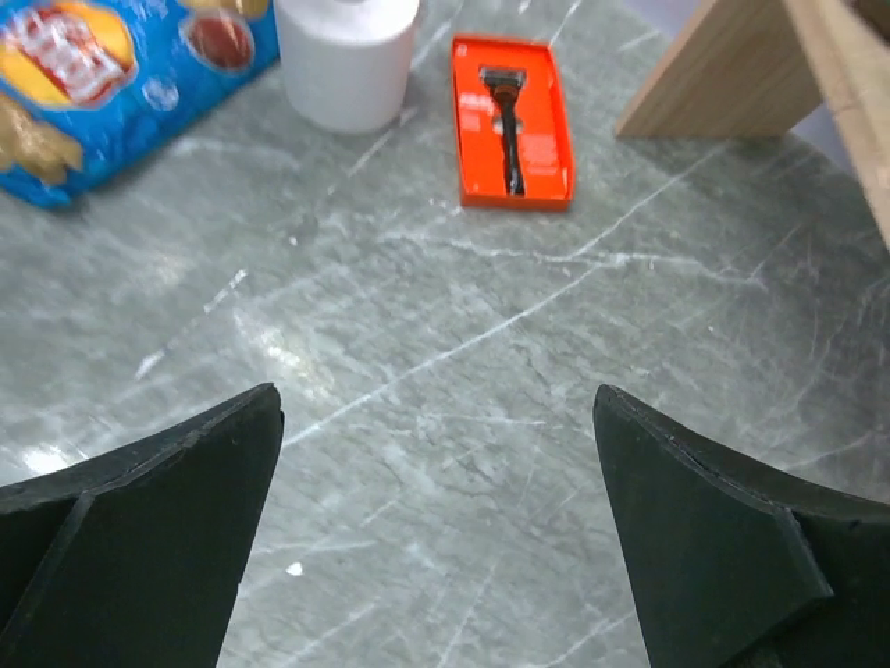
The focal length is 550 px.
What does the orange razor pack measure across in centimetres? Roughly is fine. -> About 10 centimetres.
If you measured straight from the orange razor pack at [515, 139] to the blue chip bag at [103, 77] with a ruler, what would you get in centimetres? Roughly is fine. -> The distance is about 33 centimetres.
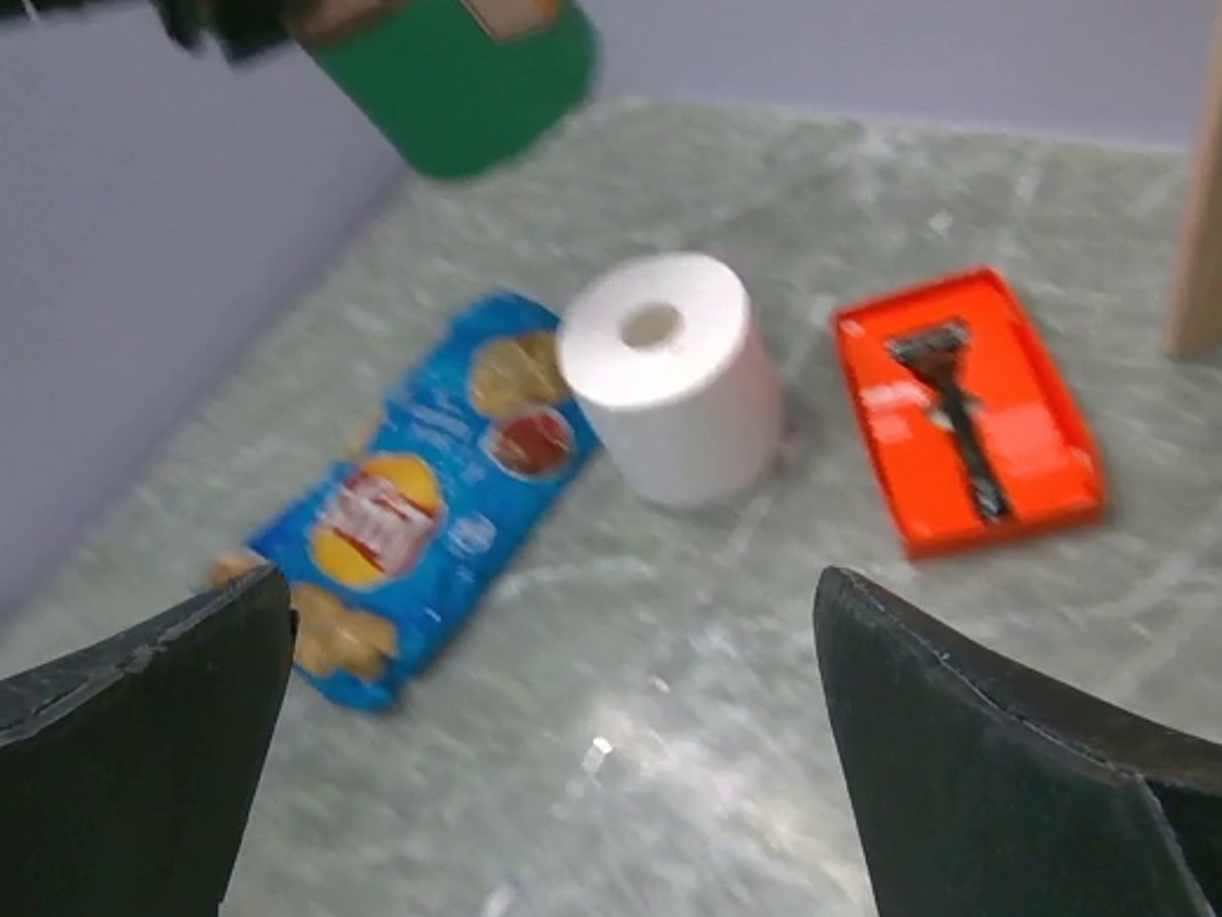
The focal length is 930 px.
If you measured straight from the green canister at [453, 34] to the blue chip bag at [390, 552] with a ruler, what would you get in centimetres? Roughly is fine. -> The distance is about 31 centimetres.
